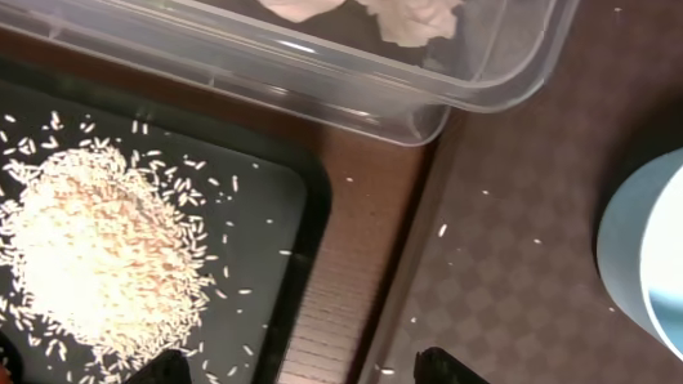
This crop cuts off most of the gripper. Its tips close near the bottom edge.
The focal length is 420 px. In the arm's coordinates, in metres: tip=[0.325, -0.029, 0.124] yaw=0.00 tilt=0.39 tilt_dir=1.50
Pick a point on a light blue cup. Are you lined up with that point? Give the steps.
Light blue cup: pixel (659, 200)
Spot straight below the gripper: (290, 267)
Gap right in the image ≈ 0.164 m
Gap up in the image ≈ 0.038 m
Image right, in the arm's axes = (cos(yaw), sin(yaw)) = (cos(0.00), sin(0.00)) = (1.000, 0.000)
Image up, in the arm's axes = (-sin(yaw), cos(yaw)) = (0.000, 1.000)
Move = gap right × image right + gap up × image up = 0.164 × (1.000, 0.000) + 0.038 × (0.000, 1.000) = (0.164, 0.038) m
New position = tip + move = (0.325, -0.029) + (0.164, 0.038) = (0.489, 0.009) m
Distance to move = √(0.164² + 0.038²) = 0.168 m
Lined up (within 0.02 m)? 0.168 ≥ 0.02, so no
